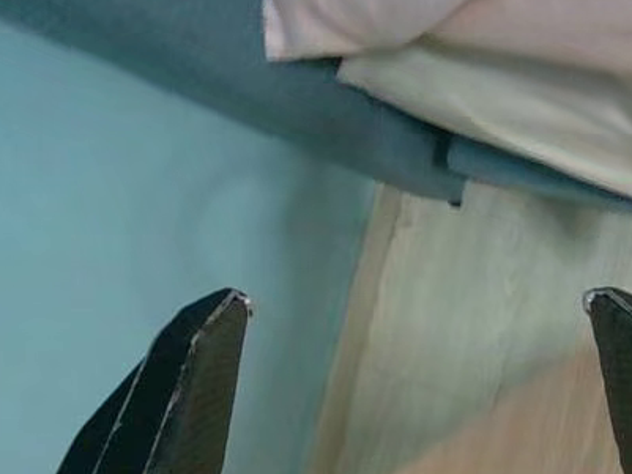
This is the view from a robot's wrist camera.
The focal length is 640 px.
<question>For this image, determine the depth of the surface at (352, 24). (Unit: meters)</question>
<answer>Maybe 0.343 meters.</answer>
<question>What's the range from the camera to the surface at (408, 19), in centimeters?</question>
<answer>About 31.9 centimeters from the camera.</answer>
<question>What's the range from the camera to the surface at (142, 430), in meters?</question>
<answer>Close to 0.077 meters.</answer>
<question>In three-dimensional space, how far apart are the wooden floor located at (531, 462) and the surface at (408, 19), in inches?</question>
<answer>It's about 23.0 inches.</answer>
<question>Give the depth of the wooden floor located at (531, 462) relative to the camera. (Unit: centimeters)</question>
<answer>About 72.5 centimeters.</answer>
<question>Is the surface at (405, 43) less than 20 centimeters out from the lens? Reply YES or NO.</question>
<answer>NO.</answer>
